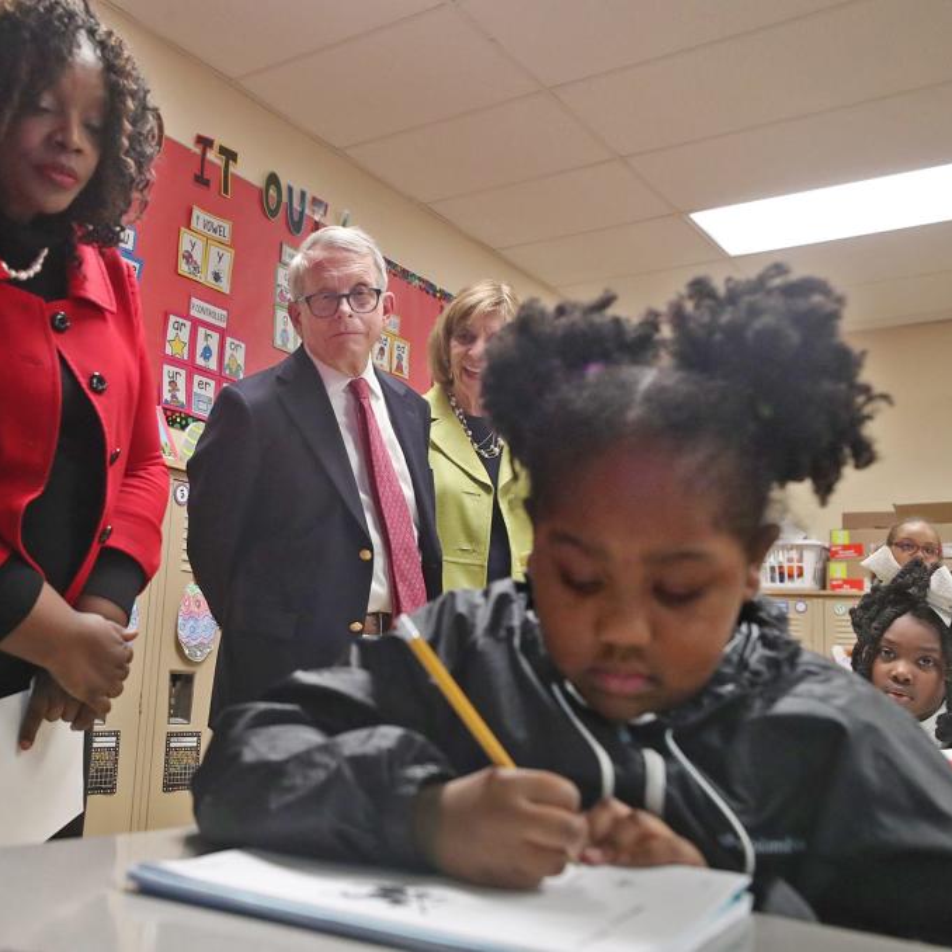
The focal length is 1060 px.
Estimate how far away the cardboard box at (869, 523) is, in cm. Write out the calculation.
Edges: (841, 524), (898, 521)
Actual size: about 32.5 cm
Apparent size = sqrt((898 - 841)^2 + (524 - 521)^2) = 57 px
Depth = focal length * actual size / apparent size = 1060 * 32.5 / 57 = 604.4 cm
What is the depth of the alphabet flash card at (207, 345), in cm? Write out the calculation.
Edges: (209, 327), (206, 370)
Actual size: about 14.8 cm
Apparent size = sqrt((209 - 206)^2 + (370 - 327)^2) = 43 px
Depth = focal length * actual size / apparent size = 1060 * 14.8 / 43 = 364.8 cm
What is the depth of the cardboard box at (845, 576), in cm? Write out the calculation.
Edges: (827, 581), (868, 581)
Actual size: about 22.7 cm
Apparent size = 868 - 827 = 41 px
Depth = focal length * actual size / apparent size = 1060 * 22.7 / 41 = 586.9 cm
